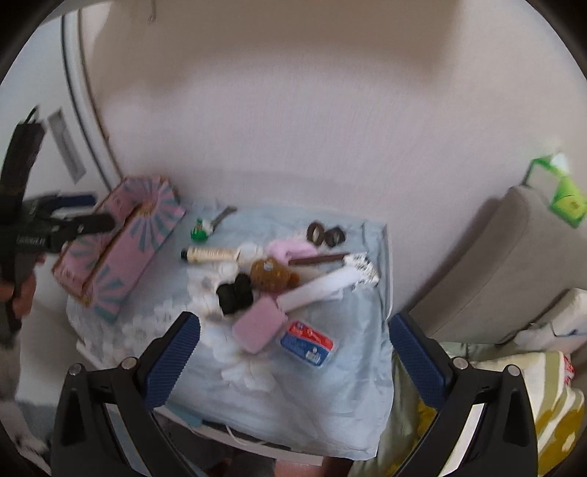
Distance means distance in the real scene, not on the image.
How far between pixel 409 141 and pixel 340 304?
0.285m

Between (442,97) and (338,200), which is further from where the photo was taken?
(338,200)

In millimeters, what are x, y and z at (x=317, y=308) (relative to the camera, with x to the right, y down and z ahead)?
(40, 91, 338)

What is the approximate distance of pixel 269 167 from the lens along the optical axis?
1.338 feet

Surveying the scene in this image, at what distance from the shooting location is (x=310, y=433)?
223 millimetres

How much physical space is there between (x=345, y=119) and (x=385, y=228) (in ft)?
0.706

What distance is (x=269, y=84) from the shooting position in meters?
0.282

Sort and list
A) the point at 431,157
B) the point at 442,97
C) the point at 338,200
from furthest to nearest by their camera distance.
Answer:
1. the point at 338,200
2. the point at 431,157
3. the point at 442,97

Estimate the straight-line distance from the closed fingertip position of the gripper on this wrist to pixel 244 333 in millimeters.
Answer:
195

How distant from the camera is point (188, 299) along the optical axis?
358 millimetres

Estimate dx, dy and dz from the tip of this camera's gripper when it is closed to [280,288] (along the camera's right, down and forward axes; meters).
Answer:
(-0.018, 0.023, 0.207)

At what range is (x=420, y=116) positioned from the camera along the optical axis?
255 mm

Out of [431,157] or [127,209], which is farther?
[127,209]

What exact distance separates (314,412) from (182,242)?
39.4 cm

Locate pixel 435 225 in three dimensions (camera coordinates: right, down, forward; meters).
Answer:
(0.298, -0.048, 0.396)

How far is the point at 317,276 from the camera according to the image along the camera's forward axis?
351 millimetres

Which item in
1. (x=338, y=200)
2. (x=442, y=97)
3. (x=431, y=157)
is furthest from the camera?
(x=338, y=200)

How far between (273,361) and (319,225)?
9.91 inches

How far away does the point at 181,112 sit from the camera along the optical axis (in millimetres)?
341

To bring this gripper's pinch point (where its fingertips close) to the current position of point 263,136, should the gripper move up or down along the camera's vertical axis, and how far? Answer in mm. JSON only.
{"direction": "up", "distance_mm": 234}

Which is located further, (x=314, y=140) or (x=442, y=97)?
(x=314, y=140)

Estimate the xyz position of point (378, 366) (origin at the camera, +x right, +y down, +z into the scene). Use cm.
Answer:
(12.9, 17.4, 28.2)

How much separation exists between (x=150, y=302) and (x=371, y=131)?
479 millimetres

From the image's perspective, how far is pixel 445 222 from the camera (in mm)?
380

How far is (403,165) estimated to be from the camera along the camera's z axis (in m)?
0.329

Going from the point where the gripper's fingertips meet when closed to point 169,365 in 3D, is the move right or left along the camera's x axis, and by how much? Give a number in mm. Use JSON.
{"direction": "left", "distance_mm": 50}

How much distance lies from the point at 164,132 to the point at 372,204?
45.9cm
